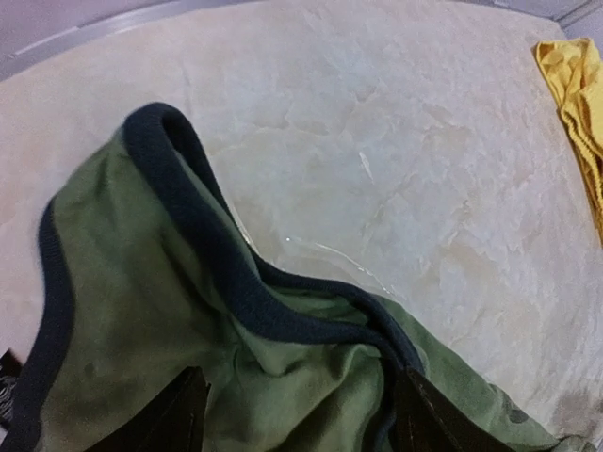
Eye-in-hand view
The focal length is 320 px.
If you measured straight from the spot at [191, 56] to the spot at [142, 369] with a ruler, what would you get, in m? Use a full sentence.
The estimated distance from the spot at [142, 369] to the spot at [191, 56] is 0.158 m.
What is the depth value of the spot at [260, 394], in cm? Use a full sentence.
The camera sees the spot at [260, 394] at a depth of 11.8 cm.
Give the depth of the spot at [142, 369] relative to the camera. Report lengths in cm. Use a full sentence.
The depth of the spot at [142, 369] is 11.7 cm.
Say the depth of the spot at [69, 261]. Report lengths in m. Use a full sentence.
From the lens, the spot at [69, 261] is about 0.115 m away.
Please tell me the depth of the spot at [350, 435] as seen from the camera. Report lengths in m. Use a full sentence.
The depth of the spot at [350, 435] is 0.132 m.
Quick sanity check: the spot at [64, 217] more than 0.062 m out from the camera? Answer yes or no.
Yes
